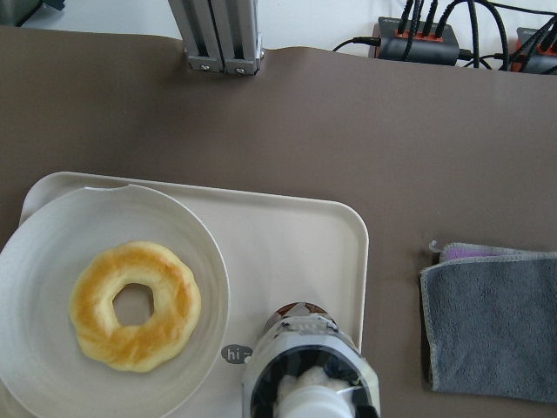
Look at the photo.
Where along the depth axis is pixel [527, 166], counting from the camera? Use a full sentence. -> Looking through the camera, pixel [527, 166] is about 37.9 cm away.
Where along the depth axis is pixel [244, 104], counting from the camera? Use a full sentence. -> Looking through the camera, pixel [244, 104] is about 38.6 cm away.
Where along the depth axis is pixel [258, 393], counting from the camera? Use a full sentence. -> Looking through the camera, pixel [258, 393] is about 19.8 cm away.
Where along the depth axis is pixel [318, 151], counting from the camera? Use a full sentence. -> Looking through the camera, pixel [318, 151] is about 38.0 cm away.
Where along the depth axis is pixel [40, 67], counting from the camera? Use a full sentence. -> Looking through the camera, pixel [40, 67] is about 39.0 cm away.
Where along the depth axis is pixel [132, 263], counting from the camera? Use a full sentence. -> Looking through the camera, pixel [132, 263] is about 32.8 cm away.
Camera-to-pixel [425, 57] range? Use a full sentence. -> From the viewpoint of this photo, pixel [425, 57] is 47.3 cm away.
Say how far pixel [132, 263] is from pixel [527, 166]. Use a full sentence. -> In the real scene, pixel [132, 263] and pixel [527, 166] are separated by 36.8 cm, point to point.
